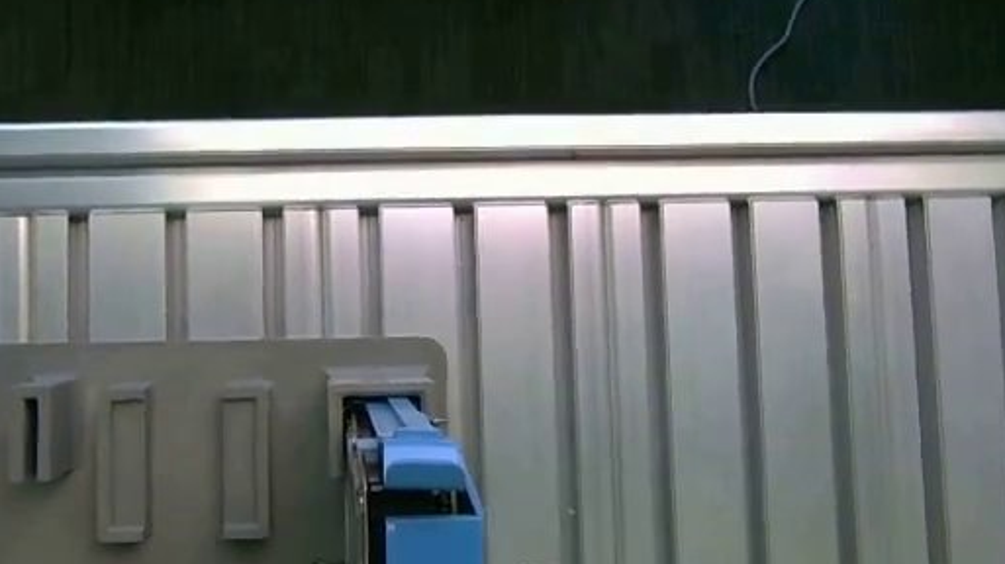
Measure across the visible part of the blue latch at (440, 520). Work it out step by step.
Actual span ≈ 2.0 cm
Endpoints: (385, 525), (483, 517)
Apparent span = √((483 − 385)² + (525 − 517)²) = 98 px
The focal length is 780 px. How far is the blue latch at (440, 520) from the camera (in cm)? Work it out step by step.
Distance = focal length × actual span / apparent span = 780 × 2.0 / 98 = 15.9 cm
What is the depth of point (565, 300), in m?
0.327
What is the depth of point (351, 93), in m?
1.150
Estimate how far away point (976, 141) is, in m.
0.338
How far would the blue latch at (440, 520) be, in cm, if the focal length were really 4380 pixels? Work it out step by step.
Distance = focal length × actual span / apparent span = 4380 × 2.0 / 98 = 89.4 cm
